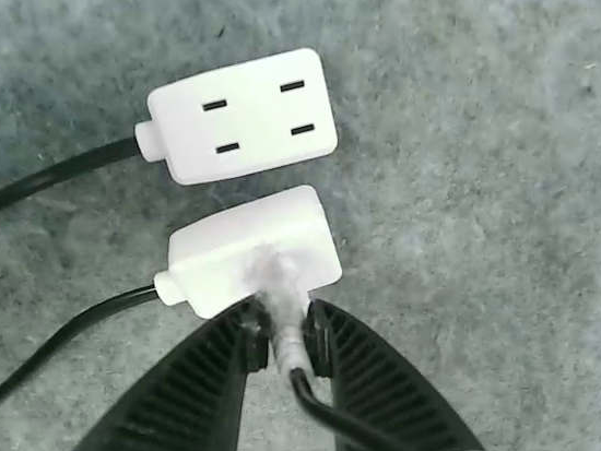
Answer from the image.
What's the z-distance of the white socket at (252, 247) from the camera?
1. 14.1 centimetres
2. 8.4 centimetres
1. 14.1 centimetres
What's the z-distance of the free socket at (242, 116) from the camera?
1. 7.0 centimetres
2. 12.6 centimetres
2. 12.6 centimetres
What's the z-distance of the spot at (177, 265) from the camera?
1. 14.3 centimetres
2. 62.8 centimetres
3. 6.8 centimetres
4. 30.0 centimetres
1. 14.3 centimetres
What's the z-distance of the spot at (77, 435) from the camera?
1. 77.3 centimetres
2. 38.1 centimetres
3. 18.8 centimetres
3. 18.8 centimetres
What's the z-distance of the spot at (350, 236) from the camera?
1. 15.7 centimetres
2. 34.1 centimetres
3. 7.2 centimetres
1. 15.7 centimetres
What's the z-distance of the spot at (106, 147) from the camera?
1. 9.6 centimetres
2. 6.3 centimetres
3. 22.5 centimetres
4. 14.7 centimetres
4. 14.7 centimetres
